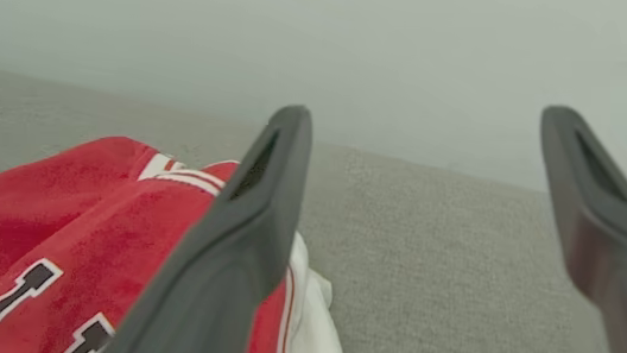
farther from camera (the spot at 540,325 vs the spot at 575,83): The spot at 575,83
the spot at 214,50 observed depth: 63.5 cm
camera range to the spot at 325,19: 58.3 cm
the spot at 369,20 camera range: 57.0 cm
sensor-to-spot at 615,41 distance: 51.0 cm
